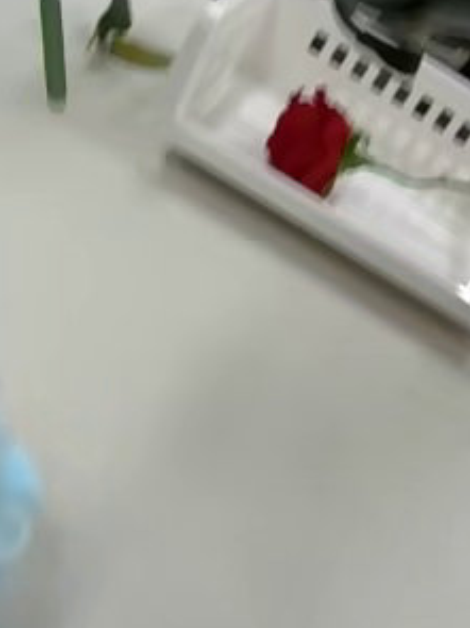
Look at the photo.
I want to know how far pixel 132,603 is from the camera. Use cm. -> around 38.2 cm
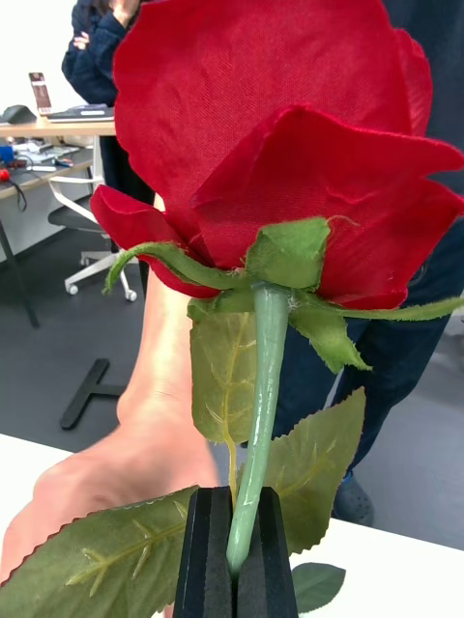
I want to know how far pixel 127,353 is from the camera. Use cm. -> around 182.5 cm
